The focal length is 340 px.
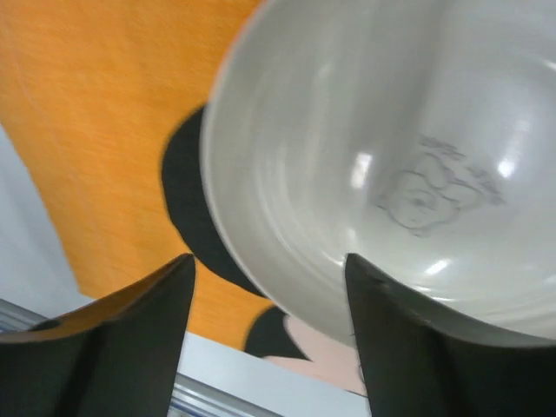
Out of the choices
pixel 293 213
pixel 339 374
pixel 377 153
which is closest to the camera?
pixel 377 153

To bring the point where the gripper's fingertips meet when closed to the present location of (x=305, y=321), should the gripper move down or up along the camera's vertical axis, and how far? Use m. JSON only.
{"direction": "down", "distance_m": 0.044}

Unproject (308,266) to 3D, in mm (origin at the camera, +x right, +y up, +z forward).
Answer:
(18, -31, 195)

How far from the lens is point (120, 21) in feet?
0.503

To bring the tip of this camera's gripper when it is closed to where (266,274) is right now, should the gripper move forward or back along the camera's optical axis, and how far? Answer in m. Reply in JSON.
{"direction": "forward", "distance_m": 0.042}

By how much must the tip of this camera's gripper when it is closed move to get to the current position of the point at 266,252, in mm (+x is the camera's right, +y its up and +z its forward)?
(-3, -2, 40)

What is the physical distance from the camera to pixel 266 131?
15.3 cm

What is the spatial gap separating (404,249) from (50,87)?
0.214 m

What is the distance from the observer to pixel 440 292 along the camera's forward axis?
179mm

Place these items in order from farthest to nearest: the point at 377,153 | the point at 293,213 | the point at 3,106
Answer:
the point at 3,106
the point at 293,213
the point at 377,153

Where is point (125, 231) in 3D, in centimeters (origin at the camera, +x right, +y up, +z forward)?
(-11.2, -1.5, 25.0)

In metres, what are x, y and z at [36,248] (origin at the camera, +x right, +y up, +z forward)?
(-0.227, -0.035, 0.315)

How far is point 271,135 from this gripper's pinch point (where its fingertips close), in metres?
0.055

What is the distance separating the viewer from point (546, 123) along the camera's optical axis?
0.393ft

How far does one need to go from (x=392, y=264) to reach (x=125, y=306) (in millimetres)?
137

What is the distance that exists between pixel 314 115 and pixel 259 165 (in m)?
0.036

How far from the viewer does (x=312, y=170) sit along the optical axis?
0.533 feet

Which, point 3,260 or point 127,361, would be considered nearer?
point 127,361

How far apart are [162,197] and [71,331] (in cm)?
15.4

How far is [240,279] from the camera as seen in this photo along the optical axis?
0.776 feet

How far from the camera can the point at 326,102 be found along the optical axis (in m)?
0.141

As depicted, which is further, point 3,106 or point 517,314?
point 3,106

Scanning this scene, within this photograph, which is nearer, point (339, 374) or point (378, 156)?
point (378, 156)

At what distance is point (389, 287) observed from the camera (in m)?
0.101

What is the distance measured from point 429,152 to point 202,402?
0.397m

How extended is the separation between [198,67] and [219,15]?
0.025m

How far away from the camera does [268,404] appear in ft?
1.138
